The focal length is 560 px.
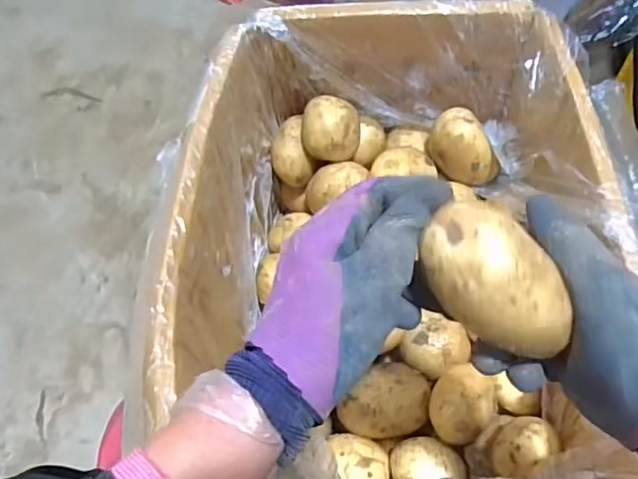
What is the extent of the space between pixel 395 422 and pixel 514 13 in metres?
0.440

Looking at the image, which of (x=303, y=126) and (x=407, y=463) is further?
(x=303, y=126)

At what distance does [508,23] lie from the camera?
559mm

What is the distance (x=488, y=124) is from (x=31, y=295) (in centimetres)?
69.5

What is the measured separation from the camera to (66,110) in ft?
3.383

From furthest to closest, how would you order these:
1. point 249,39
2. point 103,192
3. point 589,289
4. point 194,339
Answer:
1. point 103,192
2. point 249,39
3. point 194,339
4. point 589,289

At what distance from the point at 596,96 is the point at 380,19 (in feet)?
0.771

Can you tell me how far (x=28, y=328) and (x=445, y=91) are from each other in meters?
0.665

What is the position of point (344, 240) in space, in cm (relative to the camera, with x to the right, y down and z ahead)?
(1.3, 0.0, 28.0)

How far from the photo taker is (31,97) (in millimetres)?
1066

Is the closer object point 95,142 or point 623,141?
point 623,141

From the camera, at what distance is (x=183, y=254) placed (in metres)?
0.473

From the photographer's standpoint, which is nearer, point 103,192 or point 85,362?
point 85,362

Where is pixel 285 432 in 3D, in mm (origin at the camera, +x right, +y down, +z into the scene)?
(-15, 86, 256)

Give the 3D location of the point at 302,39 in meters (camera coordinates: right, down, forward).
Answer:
(-0.016, -0.213, 0.599)

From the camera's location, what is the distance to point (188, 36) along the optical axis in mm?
1100

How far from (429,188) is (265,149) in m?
0.404

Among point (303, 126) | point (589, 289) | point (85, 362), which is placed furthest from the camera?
point (85, 362)

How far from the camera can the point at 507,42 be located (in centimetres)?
57.4

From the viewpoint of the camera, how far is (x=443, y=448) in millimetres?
570

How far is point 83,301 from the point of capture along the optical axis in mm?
852

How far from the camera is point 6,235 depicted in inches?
36.67

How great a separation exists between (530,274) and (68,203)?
0.858 meters
